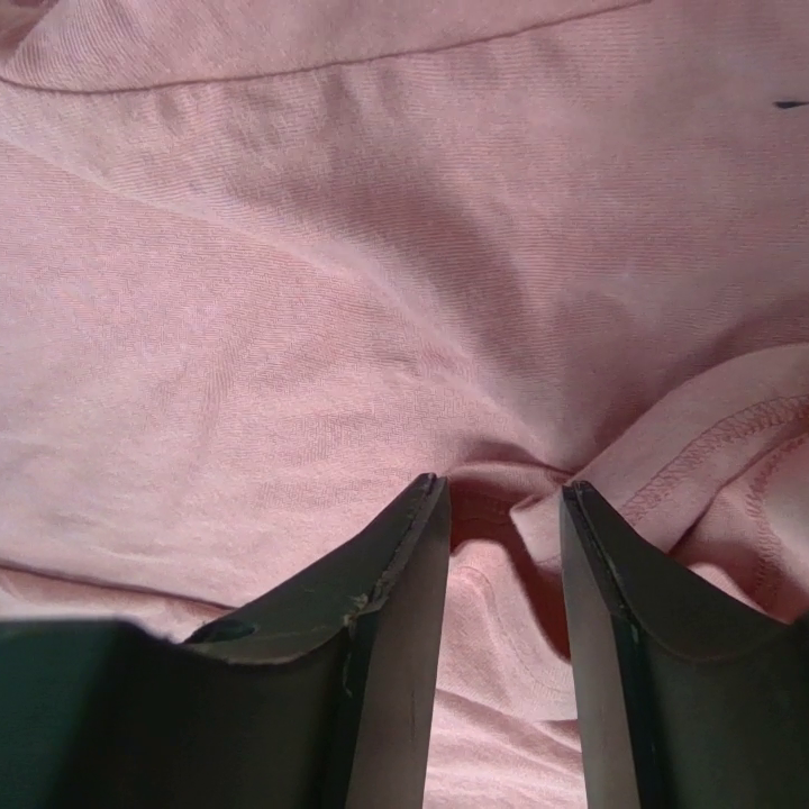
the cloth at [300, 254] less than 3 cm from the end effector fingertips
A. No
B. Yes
A.
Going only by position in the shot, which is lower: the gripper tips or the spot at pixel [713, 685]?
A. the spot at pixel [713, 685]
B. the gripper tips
A.
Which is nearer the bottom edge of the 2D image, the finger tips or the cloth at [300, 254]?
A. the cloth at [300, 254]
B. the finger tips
B.
